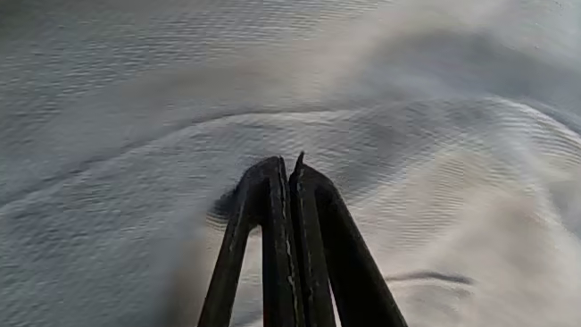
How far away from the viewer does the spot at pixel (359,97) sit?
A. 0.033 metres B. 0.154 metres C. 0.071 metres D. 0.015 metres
B. 0.154 metres
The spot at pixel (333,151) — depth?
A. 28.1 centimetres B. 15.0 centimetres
B. 15.0 centimetres
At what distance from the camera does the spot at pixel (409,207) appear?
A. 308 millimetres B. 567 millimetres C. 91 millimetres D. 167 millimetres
D. 167 millimetres
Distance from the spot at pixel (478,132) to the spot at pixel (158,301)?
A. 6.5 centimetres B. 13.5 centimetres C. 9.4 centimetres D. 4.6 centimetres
C. 9.4 centimetres
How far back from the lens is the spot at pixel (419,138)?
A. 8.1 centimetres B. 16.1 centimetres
B. 16.1 centimetres
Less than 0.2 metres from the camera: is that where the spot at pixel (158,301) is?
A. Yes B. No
A. Yes
